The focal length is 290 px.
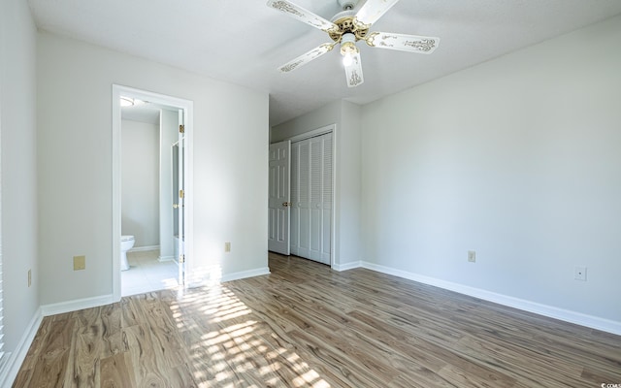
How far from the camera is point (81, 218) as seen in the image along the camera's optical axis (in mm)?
2580

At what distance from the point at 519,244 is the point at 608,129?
114 centimetres

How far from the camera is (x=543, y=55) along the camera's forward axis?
256 cm

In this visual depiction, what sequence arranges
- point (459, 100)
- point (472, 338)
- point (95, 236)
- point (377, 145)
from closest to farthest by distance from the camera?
1. point (472, 338)
2. point (95, 236)
3. point (459, 100)
4. point (377, 145)

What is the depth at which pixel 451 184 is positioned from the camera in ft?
10.6

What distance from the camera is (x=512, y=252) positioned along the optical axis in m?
2.74

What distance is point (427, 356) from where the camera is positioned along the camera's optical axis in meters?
1.88

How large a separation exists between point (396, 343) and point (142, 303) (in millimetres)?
2304

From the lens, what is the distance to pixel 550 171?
252cm

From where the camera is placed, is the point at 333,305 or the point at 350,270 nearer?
the point at 333,305

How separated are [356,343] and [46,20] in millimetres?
3425

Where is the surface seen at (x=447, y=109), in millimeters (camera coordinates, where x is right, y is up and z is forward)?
(1557, 963, 3266)

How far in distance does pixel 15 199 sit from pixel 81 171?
2.87 feet

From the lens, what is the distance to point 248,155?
3664 millimetres

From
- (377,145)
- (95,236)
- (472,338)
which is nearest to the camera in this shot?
(472,338)

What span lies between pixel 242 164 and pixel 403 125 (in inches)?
83.5

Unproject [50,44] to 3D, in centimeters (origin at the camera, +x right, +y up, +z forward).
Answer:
(-222, 128, 246)

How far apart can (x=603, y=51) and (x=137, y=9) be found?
3606 mm

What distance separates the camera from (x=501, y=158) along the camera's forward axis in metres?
2.83

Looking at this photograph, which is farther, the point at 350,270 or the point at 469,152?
the point at 350,270

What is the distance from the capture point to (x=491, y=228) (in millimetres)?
2896

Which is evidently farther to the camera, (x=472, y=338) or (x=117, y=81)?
(x=117, y=81)

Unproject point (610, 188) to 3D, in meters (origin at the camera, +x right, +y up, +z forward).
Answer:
(2.34, 0.04, 2.25)
